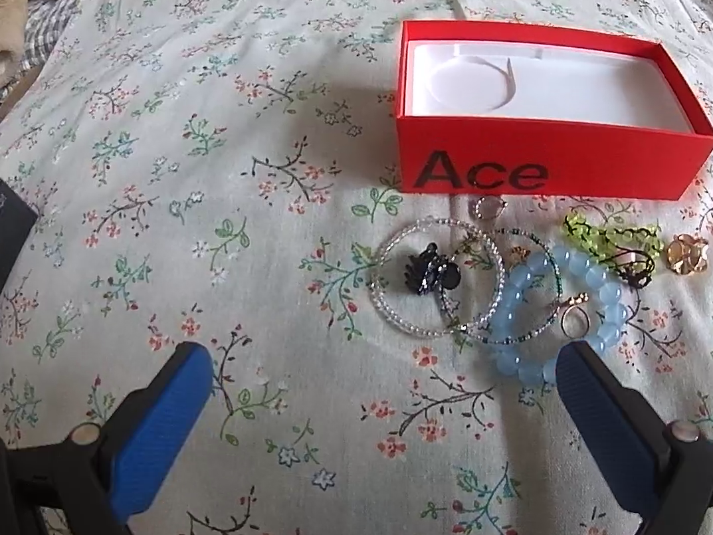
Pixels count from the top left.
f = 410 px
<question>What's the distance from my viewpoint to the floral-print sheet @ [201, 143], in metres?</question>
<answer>0.260 metres</answer>
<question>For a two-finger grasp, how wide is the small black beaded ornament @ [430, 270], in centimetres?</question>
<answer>2.6 centimetres</answer>
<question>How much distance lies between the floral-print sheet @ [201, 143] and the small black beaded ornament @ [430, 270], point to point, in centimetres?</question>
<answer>18.1 centimetres</answer>
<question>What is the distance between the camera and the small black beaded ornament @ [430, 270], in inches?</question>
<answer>7.6 inches</answer>
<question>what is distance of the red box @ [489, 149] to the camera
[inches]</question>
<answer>7.6 inches</answer>
